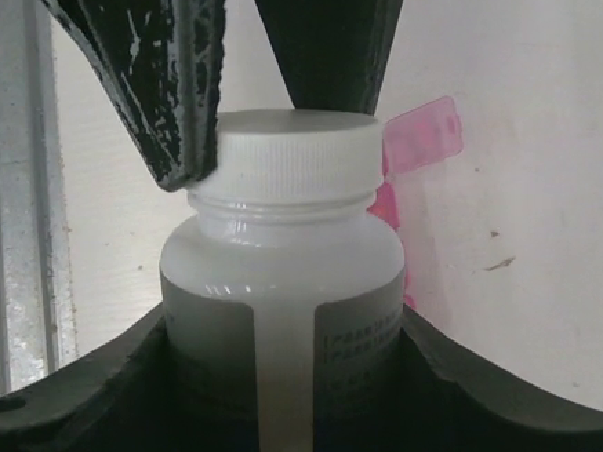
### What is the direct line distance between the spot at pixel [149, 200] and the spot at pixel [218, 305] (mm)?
218

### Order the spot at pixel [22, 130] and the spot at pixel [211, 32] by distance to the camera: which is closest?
spot at pixel [211, 32]

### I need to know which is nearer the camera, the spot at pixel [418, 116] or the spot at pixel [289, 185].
spot at pixel [289, 185]

